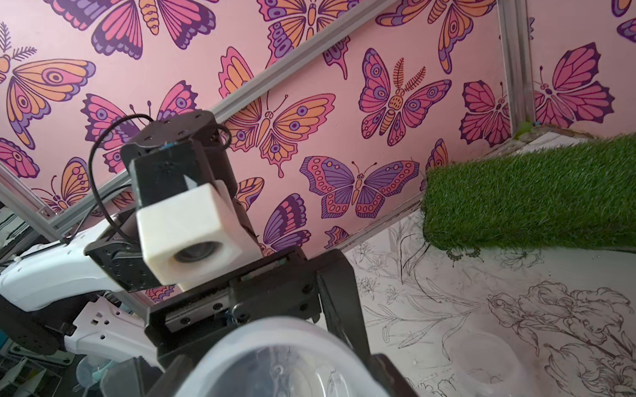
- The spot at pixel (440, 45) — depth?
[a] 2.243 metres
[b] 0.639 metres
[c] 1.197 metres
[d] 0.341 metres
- [b] 0.639 metres
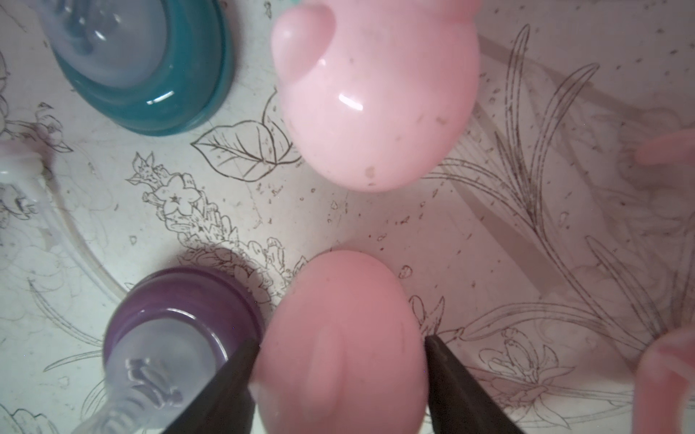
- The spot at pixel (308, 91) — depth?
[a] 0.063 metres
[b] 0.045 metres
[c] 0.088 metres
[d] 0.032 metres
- [a] 0.063 metres
